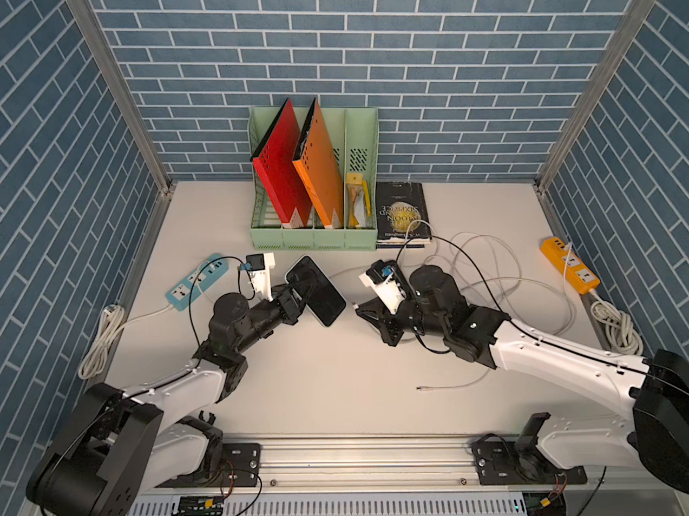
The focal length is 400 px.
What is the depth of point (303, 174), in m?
0.872
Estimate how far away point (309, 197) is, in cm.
92.9
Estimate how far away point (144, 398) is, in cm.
48.9
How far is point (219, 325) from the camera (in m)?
0.632
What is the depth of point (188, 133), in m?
1.136
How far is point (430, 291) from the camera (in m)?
0.622
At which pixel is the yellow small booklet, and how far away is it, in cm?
(359, 196), 114.8 cm
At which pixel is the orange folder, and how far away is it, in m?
(314, 160), 0.892 m
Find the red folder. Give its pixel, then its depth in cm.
(273, 158), 88.5 cm
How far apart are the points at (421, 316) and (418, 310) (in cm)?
1.2
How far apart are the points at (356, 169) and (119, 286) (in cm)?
72.0
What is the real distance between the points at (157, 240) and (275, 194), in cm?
40.7
